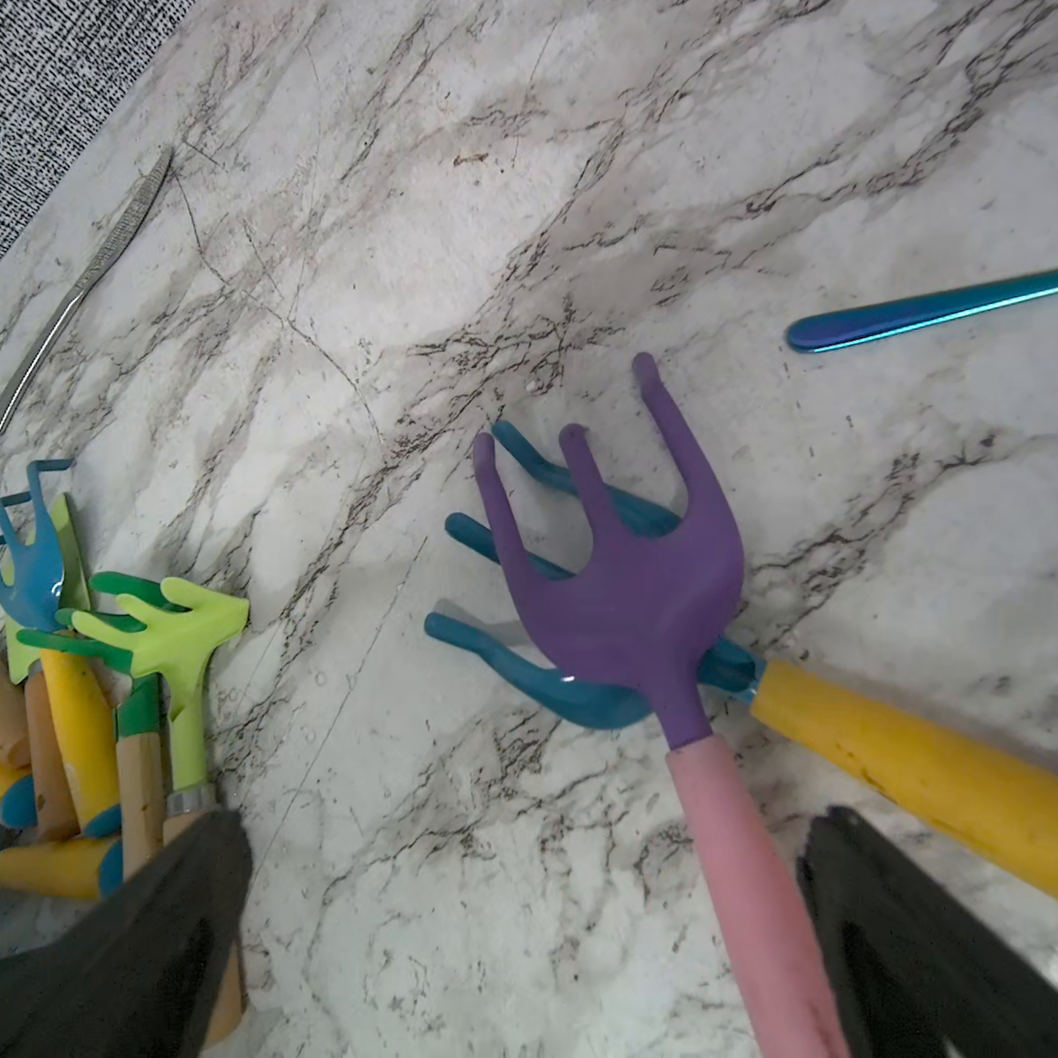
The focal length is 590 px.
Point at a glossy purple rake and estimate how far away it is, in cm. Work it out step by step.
Pixel: (627, 626)
Opposite edges: (560, 432), (710, 730)
Apparent span = √((710 - 560)² + (730 - 432)²) = 334 px
Physical span ≈ 9.7 cm
Depth = focal length · physical span / apparent span = 590 · 9.7 / 334 = 17.1 cm
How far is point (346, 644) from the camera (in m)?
0.256
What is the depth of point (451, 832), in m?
0.219
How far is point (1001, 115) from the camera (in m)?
0.182
